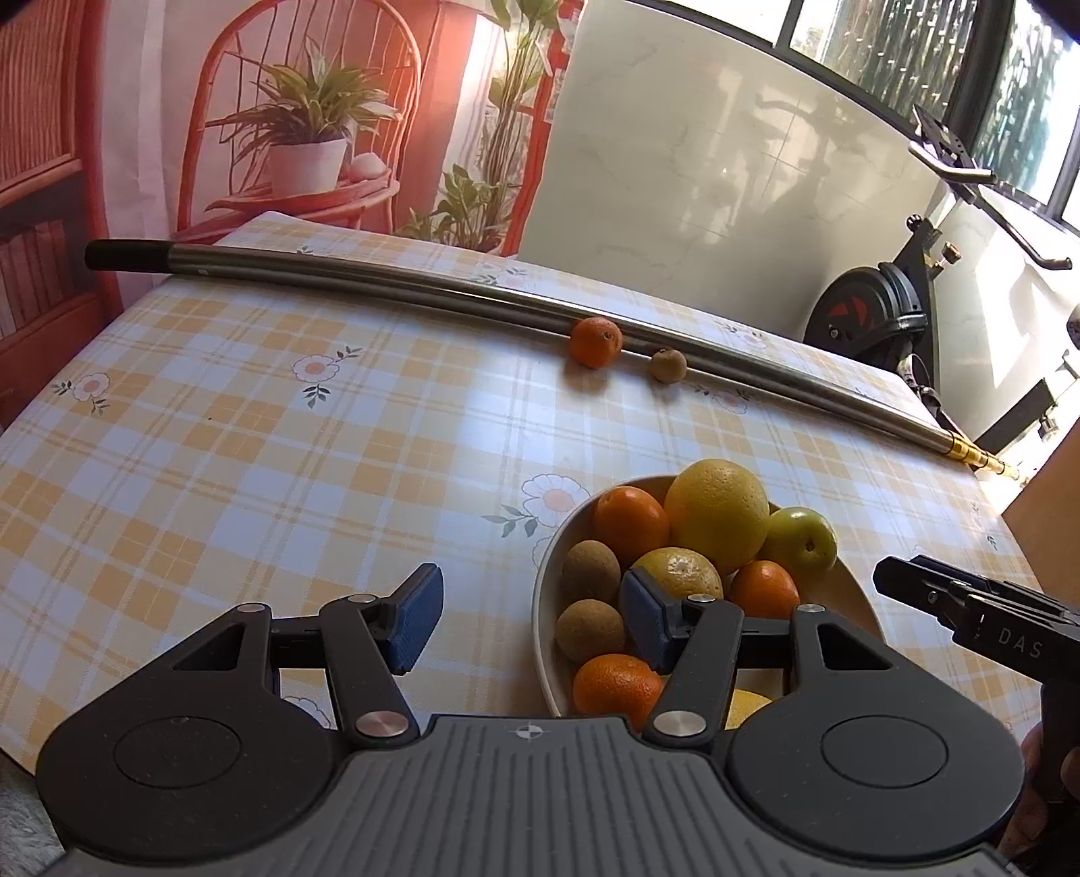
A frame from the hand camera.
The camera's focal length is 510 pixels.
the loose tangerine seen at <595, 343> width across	40 mm.
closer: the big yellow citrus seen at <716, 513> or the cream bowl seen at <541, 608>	The cream bowl.
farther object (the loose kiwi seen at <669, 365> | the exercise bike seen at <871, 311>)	The exercise bike.
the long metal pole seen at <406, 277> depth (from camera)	374 mm.
